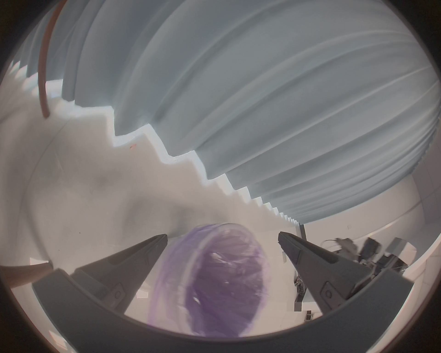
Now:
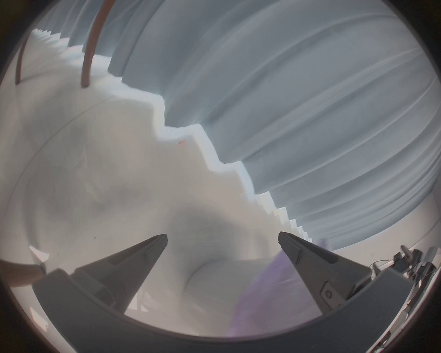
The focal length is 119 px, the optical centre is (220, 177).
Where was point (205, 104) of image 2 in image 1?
[146, 109]
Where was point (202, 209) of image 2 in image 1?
[154, 199]
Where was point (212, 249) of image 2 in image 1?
[165, 229]
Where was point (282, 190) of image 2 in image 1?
[236, 173]
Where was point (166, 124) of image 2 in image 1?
[116, 134]
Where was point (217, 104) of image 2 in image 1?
[158, 105]
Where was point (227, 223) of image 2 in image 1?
[178, 208]
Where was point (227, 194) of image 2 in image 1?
[178, 183]
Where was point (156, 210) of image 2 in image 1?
[117, 205]
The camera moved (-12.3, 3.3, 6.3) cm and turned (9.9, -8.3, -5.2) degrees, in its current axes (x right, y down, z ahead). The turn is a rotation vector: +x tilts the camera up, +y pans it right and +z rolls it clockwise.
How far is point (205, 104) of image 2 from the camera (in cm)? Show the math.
Same point in image 1: (146, 109)
Lens distortion: too large to triangulate
Depth ≈ 30.3 cm
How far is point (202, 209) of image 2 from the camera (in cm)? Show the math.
Same point in image 1: (154, 199)
Lens distortion: too large to triangulate
Depth ≈ 29.8 cm
